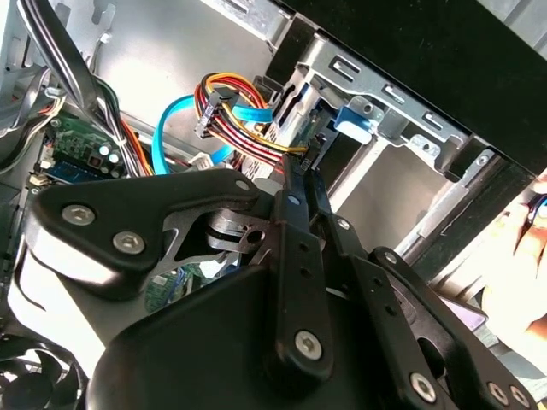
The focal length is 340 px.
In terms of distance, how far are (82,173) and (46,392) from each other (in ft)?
0.675

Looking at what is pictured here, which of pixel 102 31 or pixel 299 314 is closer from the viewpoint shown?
pixel 299 314

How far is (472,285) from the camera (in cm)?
43.1

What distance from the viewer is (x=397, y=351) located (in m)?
0.071

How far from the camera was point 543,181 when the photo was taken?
34.2 cm

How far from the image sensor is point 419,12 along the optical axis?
0.116 meters

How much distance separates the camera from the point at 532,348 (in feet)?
1.773

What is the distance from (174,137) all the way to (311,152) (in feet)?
0.613

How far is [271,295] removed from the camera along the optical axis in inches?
3.03

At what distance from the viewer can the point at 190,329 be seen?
0.064 metres

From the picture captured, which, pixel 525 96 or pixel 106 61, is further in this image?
pixel 106 61

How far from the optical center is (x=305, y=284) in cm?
8.0

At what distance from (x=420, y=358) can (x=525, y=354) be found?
2.158 feet

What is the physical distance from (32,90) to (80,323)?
0.199 m

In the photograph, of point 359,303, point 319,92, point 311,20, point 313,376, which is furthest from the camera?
point 319,92

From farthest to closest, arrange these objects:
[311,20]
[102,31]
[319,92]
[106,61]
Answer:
[106,61], [102,31], [319,92], [311,20]

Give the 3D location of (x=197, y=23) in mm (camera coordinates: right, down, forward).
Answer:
(-60, -143, 266)

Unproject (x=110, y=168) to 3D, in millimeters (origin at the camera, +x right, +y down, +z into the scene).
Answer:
(-144, -30, 299)

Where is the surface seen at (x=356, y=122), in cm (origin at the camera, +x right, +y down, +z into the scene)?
(3.7, -3.5, 14.7)

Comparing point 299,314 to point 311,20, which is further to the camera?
point 311,20

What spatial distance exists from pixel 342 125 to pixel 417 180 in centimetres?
9.4

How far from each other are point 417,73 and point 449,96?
0.057ft

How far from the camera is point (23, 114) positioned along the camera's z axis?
21.3cm
